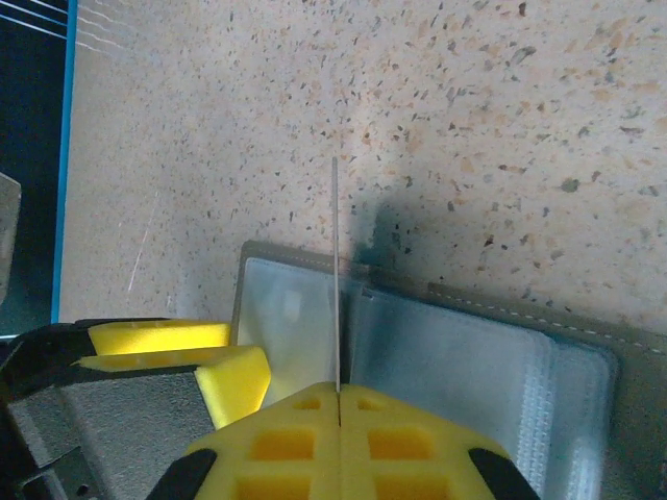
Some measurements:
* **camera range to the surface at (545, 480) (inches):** 3.5
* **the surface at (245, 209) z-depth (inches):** 7.7
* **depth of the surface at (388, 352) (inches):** 4.9
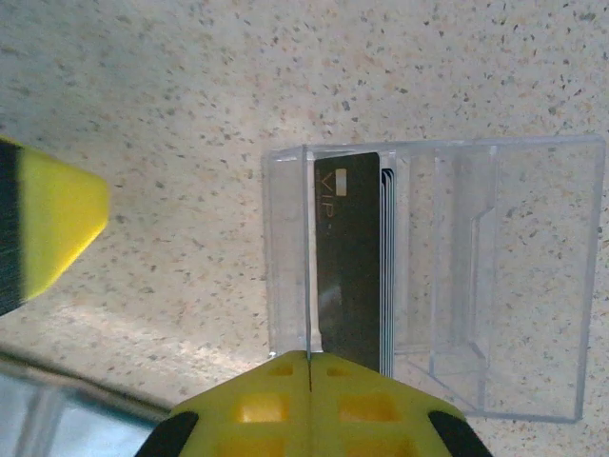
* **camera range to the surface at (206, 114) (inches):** 7.0
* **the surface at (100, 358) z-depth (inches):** 7.7
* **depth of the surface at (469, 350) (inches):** 7.8
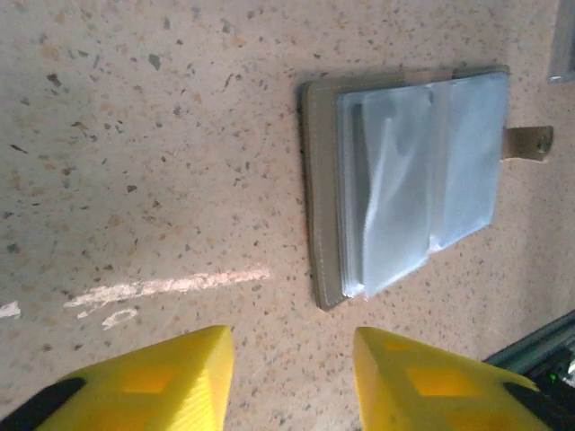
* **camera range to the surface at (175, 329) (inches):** 5.2
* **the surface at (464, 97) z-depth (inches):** 7.2
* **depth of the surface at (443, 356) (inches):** 2.8
